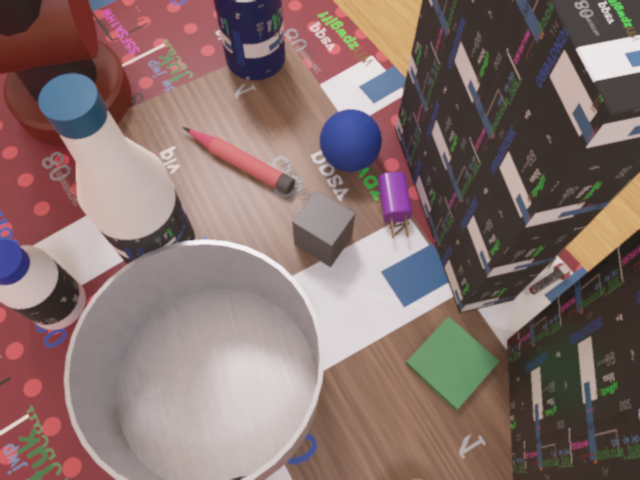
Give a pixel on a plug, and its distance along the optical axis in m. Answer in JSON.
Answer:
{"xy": [394, 199], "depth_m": 0.516}

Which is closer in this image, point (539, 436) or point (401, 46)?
point (539, 436)

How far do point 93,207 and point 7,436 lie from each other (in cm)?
21.9

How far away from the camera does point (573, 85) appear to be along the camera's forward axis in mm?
262

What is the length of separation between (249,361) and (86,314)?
0.137 m

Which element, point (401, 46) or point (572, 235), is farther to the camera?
point (401, 46)

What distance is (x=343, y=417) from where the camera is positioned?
1.521 feet

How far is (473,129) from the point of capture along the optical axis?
38.3cm

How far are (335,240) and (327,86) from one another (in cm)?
19.9

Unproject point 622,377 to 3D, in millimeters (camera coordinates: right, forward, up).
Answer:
(151, 293, -69)

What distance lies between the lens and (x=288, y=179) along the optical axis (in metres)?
0.532

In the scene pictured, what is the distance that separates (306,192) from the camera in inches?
21.45

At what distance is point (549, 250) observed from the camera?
39.3cm

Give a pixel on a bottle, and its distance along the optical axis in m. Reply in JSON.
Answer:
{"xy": [114, 172], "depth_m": 0.349}

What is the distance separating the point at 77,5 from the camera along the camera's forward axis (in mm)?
475

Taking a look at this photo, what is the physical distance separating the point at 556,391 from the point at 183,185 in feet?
1.177

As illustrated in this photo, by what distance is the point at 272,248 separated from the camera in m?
0.522

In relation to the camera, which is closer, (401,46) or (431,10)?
(431,10)

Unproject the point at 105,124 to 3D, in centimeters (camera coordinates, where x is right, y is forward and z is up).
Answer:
(-11.7, 32.1, 6.3)
